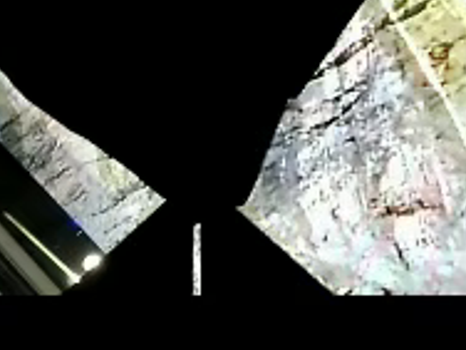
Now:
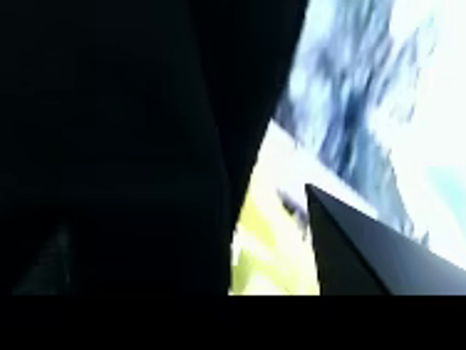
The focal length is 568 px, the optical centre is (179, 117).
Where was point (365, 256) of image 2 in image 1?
on the gripper
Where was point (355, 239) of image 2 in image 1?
on the gripper
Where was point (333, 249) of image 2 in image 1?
on the gripper
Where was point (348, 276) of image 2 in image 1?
on the gripper
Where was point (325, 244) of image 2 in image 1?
on the gripper
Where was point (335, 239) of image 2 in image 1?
on the gripper
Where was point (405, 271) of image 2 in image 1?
on the gripper
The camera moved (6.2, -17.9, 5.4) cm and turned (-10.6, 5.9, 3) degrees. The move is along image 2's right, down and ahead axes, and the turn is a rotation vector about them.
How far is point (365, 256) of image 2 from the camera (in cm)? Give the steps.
Match in image 1: it moves with the camera, so can't triangulate
Estimated depth: about 14.9 cm
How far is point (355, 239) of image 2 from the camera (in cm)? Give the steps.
Match in image 1: it moves with the camera, so can't triangulate
Estimated depth: about 15.5 cm
